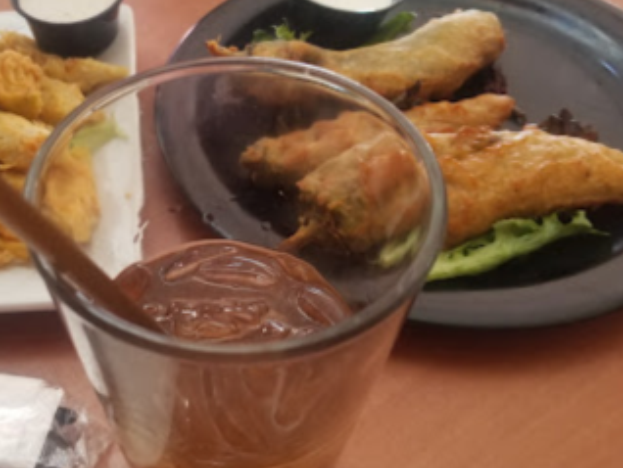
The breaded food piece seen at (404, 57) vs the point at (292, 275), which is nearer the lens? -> the point at (292, 275)
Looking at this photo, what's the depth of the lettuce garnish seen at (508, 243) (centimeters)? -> around 50.8 centimeters
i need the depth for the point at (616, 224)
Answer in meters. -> around 0.518 meters
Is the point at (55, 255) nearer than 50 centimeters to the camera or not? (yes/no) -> yes
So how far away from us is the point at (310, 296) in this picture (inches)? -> around 17.1 inches
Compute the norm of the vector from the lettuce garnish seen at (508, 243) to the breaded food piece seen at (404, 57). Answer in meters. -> around 0.128 meters
